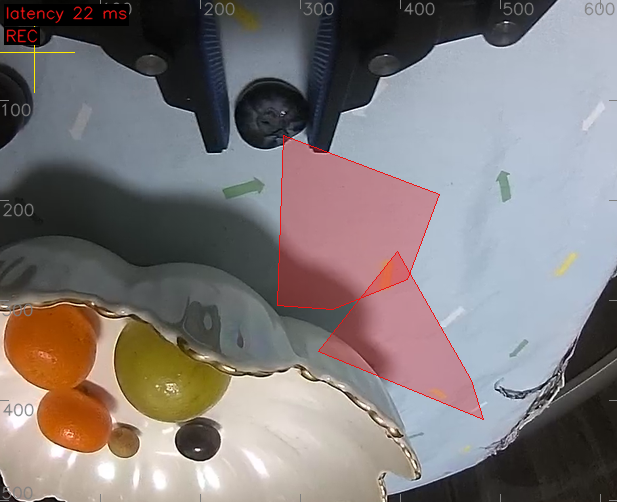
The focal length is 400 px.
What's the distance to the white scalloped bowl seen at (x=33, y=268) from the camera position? 8.7 cm
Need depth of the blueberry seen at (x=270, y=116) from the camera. 11.3 cm
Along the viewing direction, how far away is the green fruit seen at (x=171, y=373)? 13.2 cm
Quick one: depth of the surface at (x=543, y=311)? 19.2 cm
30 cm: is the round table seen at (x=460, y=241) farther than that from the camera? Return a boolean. False
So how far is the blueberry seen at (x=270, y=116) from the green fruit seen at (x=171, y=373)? 9.3 cm
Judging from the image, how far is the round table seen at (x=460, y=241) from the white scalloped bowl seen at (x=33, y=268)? 15.4 cm
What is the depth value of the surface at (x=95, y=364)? 18.9 cm
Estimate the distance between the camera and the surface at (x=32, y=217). 13.7 cm
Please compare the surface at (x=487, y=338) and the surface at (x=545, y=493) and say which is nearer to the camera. The surface at (x=487, y=338)
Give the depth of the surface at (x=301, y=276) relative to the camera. 16.8 cm
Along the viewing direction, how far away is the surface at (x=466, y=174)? 14.1 cm
